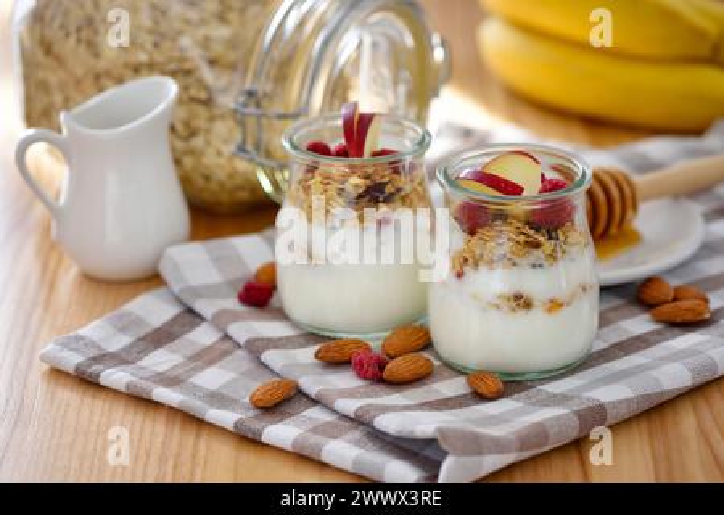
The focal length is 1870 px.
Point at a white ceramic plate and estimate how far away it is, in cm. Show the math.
Location: (658, 242)
Opposite edges: (602, 285), (697, 208)
Apparent span = √((697 - 602)² + (285 - 208)²) = 122 px
Actual span ≈ 6.1 cm
Distance from the camera = focal length × actual span / apparent span = 1870 × 6.1 / 122 = 93.5 cm
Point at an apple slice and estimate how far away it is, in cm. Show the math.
Location: (494, 182)
Opposite edges: (462, 173), (522, 192)
Apparent span = √((522 - 462)² + (192 - 173)²) = 63 px
Actual span ≈ 2.7 cm
Distance from the camera = focal length × actual span / apparent span = 1870 × 2.7 / 63 = 80.1 cm
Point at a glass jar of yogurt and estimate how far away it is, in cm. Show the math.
Location: (515, 263)
Opposite edges: (514, 379), (520, 145)
Apparent span = √((520 - 514)² + (379 - 145)²) = 234 px
Actual span ≈ 10.1 cm
Distance from the camera = focal length × actual span / apparent span = 1870 × 10.1 / 234 = 80.7 cm
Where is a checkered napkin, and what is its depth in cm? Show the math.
Location: (224, 388)
Opposite edges: (63, 337), (433, 475)
Apparent span = √((433 - 63)² + (475 - 337)²) = 395 px
Actual span ≈ 17.6 cm
Distance from the camera = focal length × actual span / apparent span = 1870 × 17.6 / 395 = 83.3 cm
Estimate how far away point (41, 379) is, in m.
0.847
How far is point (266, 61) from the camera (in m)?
0.940
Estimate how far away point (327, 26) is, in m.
0.945
